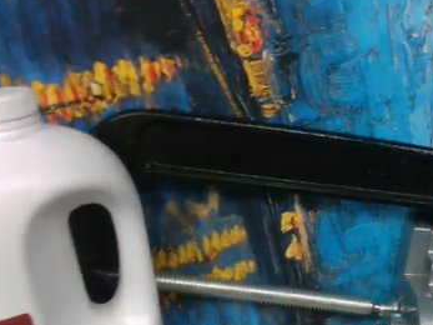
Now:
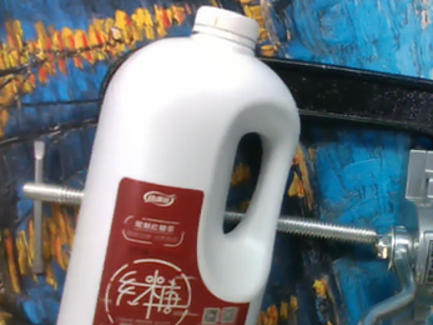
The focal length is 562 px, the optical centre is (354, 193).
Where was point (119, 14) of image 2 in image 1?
[98, 66]
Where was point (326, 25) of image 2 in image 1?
[335, 83]
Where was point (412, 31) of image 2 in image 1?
[429, 92]
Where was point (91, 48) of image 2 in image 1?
[67, 104]
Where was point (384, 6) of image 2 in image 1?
[401, 64]
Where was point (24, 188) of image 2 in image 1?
hidden
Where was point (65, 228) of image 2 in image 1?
hidden
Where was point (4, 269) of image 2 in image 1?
out of view
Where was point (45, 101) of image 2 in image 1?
hidden
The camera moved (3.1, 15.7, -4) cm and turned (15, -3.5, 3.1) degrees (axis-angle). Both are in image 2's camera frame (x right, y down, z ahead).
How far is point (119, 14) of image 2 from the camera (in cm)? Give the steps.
Match in image 1: (98, 66)
Lens distortion: small
Without the rotation = (98, 66) rotated by (-15, 3.5, -3.1) degrees = (141, 229)
Parallax in y = 229 - 14 = 215 px
Pixels from centre = 229 - 193 = 36 px
Depth = (focal length * move down - pixels from centre * move ahead) / parallax = (562 * 15.7 - 36 * (-4)) / 215 = (8823.4 - (-144)) / 215 = 8967.4 / 215 = 41.7 cm
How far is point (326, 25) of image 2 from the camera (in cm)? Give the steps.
Match in image 1: (335, 83)
Lens distortion: small
Without the rotation = (335, 83) rotated by (-15, 3.5, -3.1) degrees = (368, 232)
Parallax in y = 232 - 25 = 207 px
Pixels from centre = 232 - 193 = 39 px
Depth = (focal length * move down - pixels from centre * move ahead) / parallax = (562 * 15.7 - 39 * (-4)) / 207 = (8823.4 - (-156)) / 207 = 8979.4 / 207 = 43.4 cm
